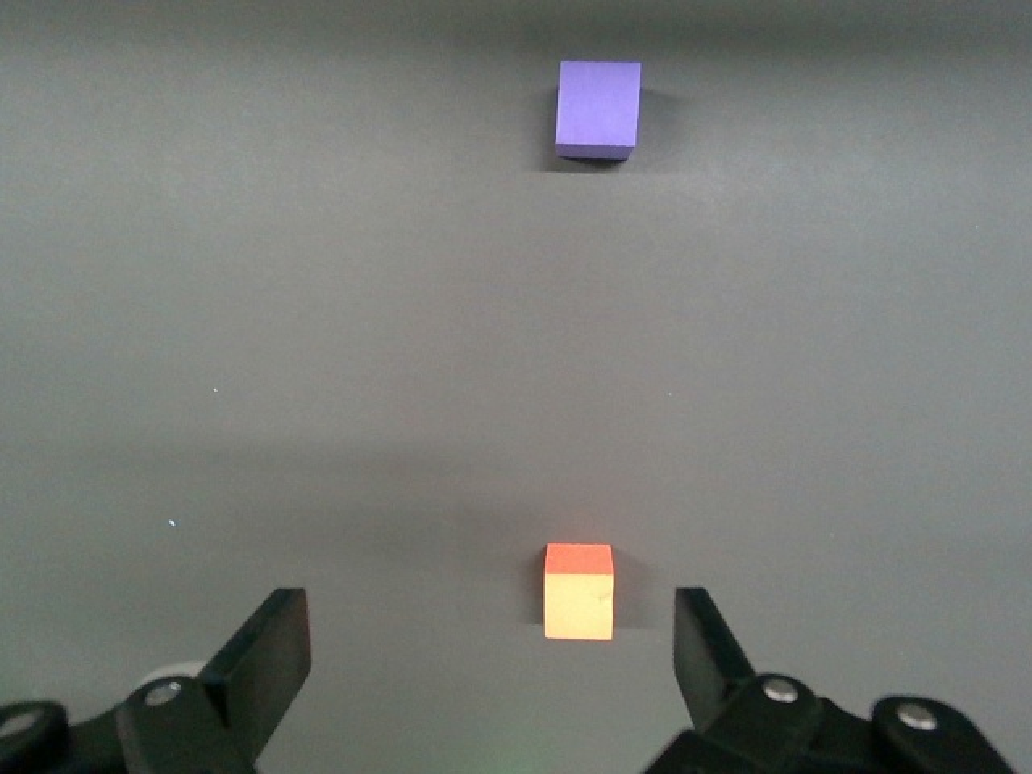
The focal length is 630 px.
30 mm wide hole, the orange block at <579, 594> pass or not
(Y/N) N.
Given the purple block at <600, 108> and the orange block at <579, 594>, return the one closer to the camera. The purple block is nearer.
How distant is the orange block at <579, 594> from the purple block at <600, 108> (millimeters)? I get 398 mm.
